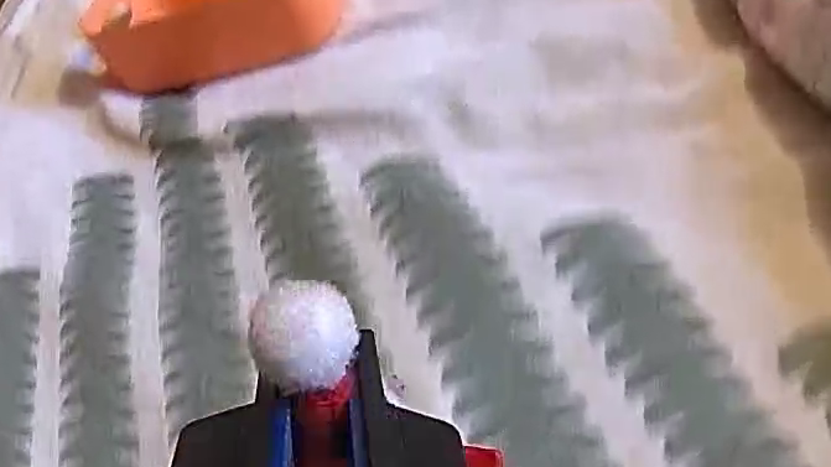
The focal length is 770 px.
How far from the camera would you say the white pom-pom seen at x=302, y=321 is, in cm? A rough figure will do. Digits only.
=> 11
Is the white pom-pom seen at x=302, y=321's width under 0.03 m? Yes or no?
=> yes
